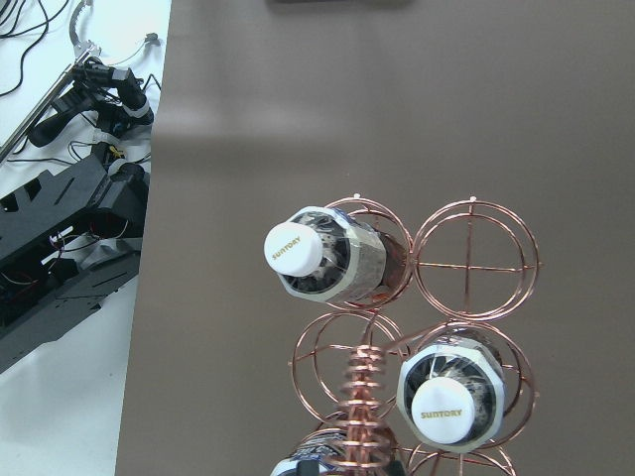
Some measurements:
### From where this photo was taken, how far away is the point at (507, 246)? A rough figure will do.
Somewhere near 58 centimetres.

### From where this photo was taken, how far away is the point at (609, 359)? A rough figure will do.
Somewhere near 55 centimetres.

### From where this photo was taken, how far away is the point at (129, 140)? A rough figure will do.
Somewhere near 78 centimetres.

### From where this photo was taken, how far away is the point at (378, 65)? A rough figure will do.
Somewhere near 62 centimetres.

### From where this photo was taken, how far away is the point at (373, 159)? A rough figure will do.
Somewhere near 61 centimetres.

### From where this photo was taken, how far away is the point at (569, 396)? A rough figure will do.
Somewhere near 55 centimetres.

